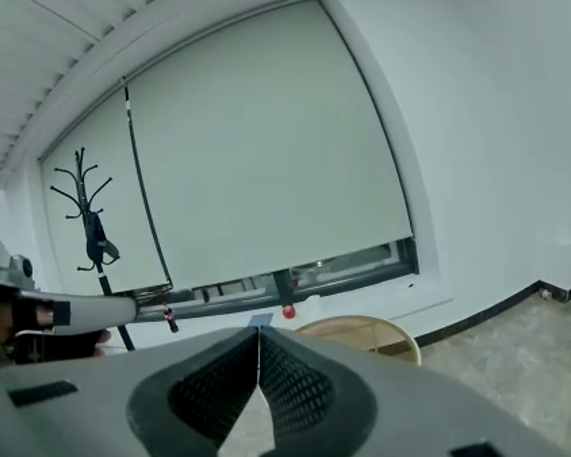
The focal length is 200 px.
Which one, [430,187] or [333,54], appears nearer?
[430,187]

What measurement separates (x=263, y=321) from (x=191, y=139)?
1.313 metres

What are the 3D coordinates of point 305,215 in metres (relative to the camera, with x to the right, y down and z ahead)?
(0.119, -0.078, 1.242)

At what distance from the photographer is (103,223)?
55.51 inches

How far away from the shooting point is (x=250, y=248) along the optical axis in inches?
50.92

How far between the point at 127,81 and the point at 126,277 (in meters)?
1.743

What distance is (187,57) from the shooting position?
47.27 inches

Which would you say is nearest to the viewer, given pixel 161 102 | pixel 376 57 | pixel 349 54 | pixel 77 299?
pixel 77 299

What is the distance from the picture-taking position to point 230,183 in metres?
1.265

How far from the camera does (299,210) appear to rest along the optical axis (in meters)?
1.242

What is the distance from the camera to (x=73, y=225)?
1.458 meters

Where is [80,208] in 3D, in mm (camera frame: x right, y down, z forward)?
(-1173, -119, 848)

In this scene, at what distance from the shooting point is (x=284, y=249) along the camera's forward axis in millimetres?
1273

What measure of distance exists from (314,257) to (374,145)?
776mm

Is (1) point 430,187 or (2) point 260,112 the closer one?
(1) point 430,187

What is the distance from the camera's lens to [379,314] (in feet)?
3.499

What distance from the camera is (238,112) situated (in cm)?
121.5

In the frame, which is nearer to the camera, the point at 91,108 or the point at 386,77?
the point at 386,77

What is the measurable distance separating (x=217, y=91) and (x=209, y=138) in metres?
0.351

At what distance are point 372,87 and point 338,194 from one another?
0.713 metres

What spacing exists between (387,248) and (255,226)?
1120 millimetres

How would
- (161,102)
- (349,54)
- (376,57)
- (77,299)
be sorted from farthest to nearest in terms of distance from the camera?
(161,102) → (349,54) → (376,57) → (77,299)

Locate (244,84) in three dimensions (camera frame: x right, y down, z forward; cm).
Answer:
(-25.6, -96.8, 119.1)
